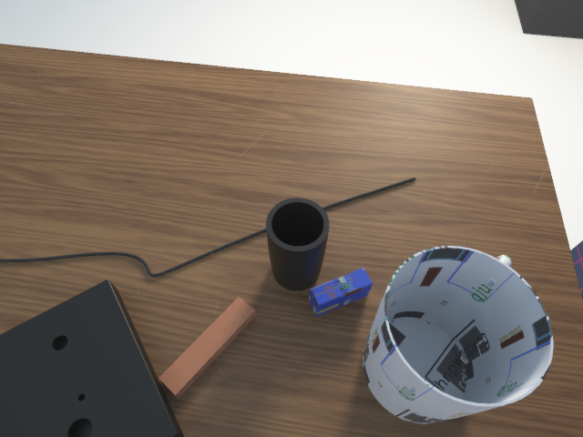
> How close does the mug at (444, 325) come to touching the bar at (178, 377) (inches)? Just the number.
3.8
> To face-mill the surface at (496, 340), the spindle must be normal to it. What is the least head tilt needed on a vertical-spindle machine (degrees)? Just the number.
87
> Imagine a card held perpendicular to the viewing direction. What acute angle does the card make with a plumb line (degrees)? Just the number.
57
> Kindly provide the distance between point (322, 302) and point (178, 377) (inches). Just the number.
5.1
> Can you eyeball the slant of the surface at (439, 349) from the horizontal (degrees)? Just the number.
0
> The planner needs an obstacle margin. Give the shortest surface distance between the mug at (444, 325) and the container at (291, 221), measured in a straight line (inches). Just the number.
2.4
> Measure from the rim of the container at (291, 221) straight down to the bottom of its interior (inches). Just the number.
2.9
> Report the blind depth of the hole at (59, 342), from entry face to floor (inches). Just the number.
0.4
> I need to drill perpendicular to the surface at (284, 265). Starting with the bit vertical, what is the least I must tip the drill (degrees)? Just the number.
89
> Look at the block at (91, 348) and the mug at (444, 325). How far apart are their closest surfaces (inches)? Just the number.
5.7
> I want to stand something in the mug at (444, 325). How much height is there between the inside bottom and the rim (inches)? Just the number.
4.6
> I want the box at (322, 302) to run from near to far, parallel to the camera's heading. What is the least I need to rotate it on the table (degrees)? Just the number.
66
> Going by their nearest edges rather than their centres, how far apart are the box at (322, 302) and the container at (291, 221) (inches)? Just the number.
0.4
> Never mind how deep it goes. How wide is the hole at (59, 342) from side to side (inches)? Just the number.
0.5
